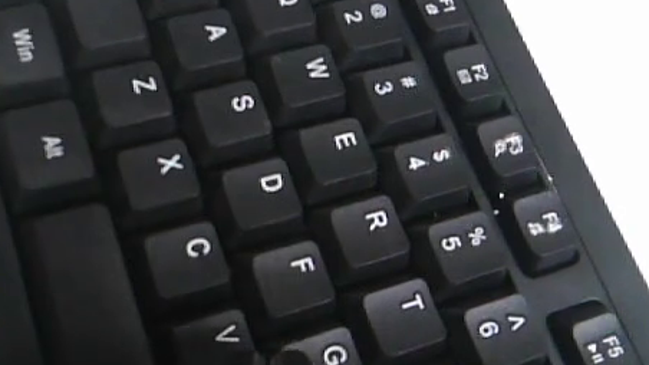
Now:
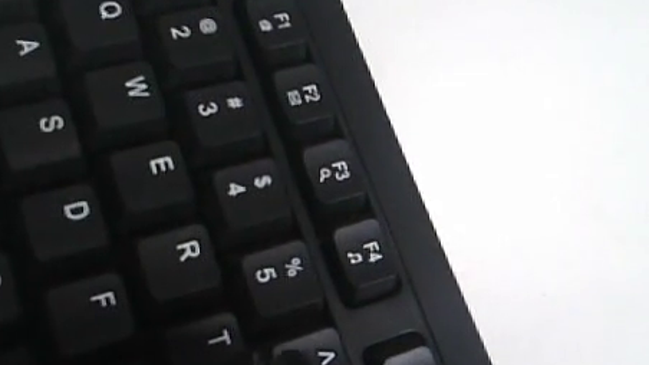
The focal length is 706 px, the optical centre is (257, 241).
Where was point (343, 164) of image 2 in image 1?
[517, 139]
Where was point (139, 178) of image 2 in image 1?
[326, 153]
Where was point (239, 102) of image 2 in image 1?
[412, 81]
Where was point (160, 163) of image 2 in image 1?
[343, 138]
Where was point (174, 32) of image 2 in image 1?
[348, 17]
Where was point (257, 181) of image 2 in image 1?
[436, 155]
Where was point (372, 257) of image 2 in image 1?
[552, 228]
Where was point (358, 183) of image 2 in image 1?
[531, 157]
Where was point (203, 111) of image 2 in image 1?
[379, 90]
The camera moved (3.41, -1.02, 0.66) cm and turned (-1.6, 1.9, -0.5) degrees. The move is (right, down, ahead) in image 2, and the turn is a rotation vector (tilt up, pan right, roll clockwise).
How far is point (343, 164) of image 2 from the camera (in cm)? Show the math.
Match in image 1: (517, 139)
Lens distortion: small
Without the rotation = (517, 139) rotated by (1.6, -1.9, 0.5) degrees = (493, 122)
Shift in x = 493 − 343 = 150 px
Pixels from centre = 493 − 257 = 236 px
Depth = (focal length × move right − pixels from centre × move ahead) / shift = (706 × 3.41 − 236 × 0.66) / 150 = (2407.46 − 155.76) / 150 = 2251.7 / 150 = 15.0 cm
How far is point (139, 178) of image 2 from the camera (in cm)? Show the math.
Match in image 1: (326, 153)
Lens distortion: small
Without the rotation = (326, 153) rotated by (1.6, -1.9, 0.5) degrees = (304, 134)
Shift in x = 304 − 139 = 165 px
Pixels from centre = 304 − 257 = 47 px
Depth = (focal length × move right − pixels from centre × move ahead) / shift = (706 × 3.41 − 47 × 0.66) / 165 = (2407.46 − 31.02) / 165 = 2376.44 / 165 = 14.4 cm
